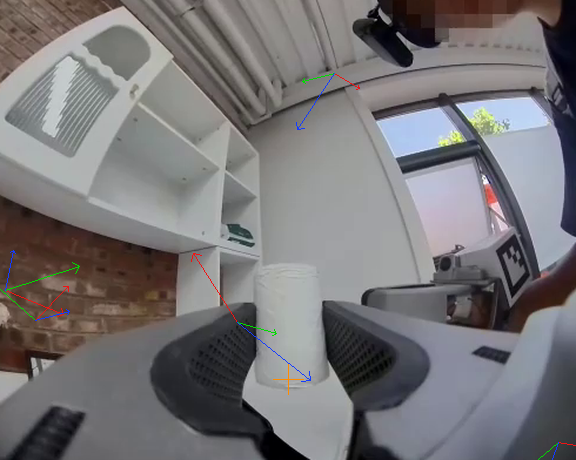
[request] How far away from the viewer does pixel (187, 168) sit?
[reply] ~665 mm
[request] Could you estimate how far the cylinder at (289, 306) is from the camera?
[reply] ~102 mm
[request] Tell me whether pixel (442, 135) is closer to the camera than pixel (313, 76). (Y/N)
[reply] Y
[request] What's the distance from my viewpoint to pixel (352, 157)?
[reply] ~1168 mm
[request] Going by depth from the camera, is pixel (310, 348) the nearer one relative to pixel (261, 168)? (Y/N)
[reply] Y
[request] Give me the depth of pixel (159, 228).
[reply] ~413 mm
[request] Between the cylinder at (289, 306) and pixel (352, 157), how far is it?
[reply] ~1291 mm
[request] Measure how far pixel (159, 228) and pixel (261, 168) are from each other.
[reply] ~1209 mm
